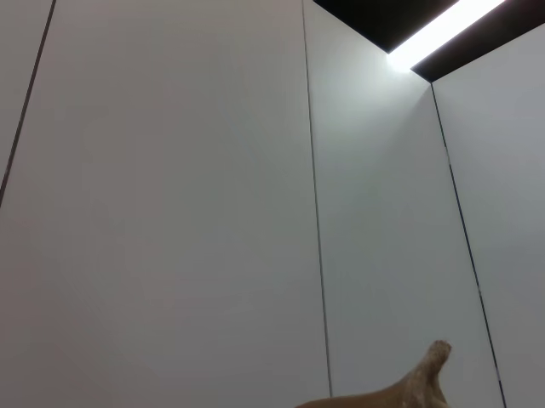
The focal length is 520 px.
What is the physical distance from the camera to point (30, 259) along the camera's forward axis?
0.445 m

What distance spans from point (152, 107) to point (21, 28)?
0.148 meters

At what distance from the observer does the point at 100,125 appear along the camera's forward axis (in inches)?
20.99

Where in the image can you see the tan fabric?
(427, 378)

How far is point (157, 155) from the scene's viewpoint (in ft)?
1.872

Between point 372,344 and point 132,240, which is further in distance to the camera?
point 372,344

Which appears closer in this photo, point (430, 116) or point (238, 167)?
point (238, 167)

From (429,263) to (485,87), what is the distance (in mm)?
435

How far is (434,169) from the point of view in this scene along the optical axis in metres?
1.033

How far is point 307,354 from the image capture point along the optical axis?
635 mm

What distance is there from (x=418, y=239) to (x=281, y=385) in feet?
1.387

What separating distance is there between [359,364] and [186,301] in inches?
11.13

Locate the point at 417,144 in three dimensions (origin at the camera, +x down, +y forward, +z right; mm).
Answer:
(-122, 1017, 294)

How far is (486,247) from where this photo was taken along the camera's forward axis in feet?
3.256

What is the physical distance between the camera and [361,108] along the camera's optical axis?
0.913m

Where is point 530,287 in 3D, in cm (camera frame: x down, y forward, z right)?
(14.4, 92.0, 46.4)

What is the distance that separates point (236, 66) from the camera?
0.711 metres

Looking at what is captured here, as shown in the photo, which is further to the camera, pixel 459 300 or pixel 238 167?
pixel 459 300
